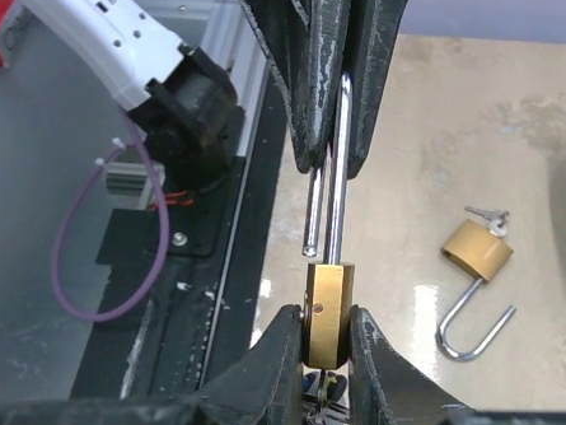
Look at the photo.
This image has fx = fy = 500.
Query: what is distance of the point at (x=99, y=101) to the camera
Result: 63.8cm.
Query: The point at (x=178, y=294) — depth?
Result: 49.2cm.
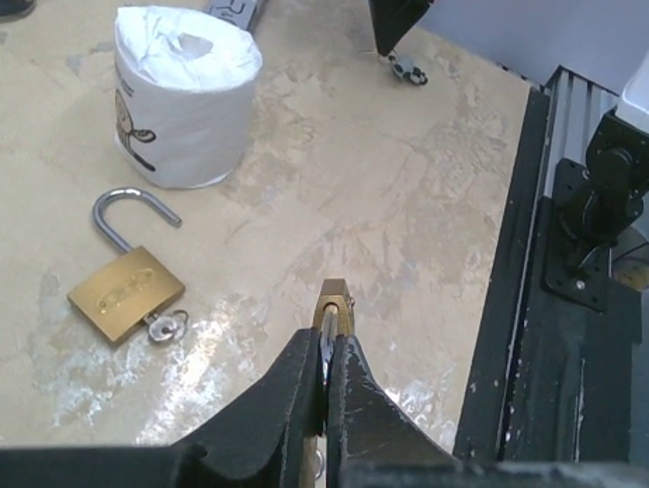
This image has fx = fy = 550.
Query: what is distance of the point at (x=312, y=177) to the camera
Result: 53.5cm.
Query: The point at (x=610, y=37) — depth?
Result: 70.3cm.
